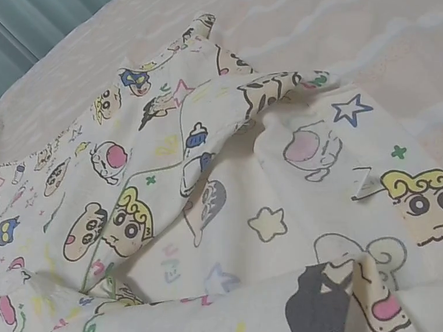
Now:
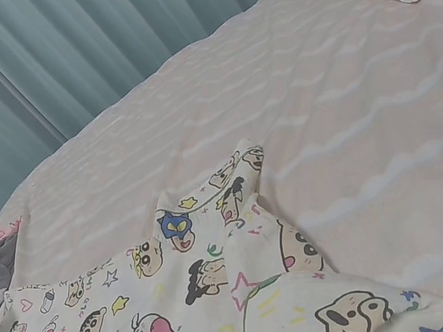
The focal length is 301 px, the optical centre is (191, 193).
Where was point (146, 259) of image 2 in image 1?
[106, 104]
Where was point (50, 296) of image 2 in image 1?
[21, 168]
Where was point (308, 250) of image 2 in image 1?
[240, 63]
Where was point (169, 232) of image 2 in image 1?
[128, 81]
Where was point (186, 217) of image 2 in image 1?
[145, 74]
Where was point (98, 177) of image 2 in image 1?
[69, 75]
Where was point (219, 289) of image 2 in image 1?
[167, 112]
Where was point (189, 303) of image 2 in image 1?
[141, 128]
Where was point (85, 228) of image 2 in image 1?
[55, 113]
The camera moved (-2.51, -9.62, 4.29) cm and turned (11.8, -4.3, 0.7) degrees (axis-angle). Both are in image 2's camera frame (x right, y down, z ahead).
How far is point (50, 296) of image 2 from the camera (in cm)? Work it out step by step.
Same point in image 1: (21, 168)
Lens distortion: too large to triangulate
Depth by eye: about 40.7 cm
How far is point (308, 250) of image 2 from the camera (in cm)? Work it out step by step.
Same point in image 1: (240, 63)
Lens distortion: too large to triangulate
Depth by eye: about 20.0 cm
